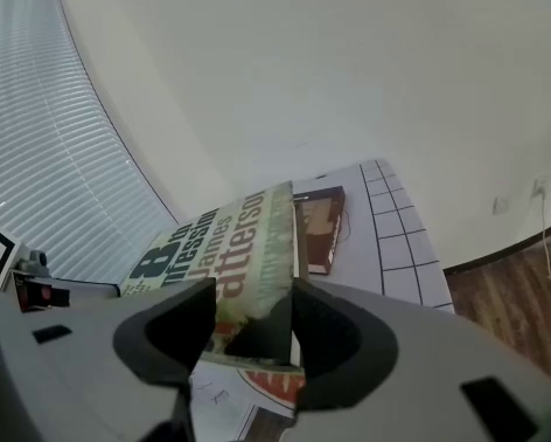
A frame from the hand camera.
Pixel (200, 144) appears at a camera distance of 647 millimetres.
From the camera's viewpoint, the closer of pixel (304, 60) and pixel (164, 295) is pixel (164, 295).
Between pixel (300, 163) and pixel (388, 165), the object deeper in the scene is pixel (300, 163).
In this image, the depth of pixel (234, 99) is roughly 500 millimetres.
The distance from the camera to pixel (161, 91) is 492 millimetres.
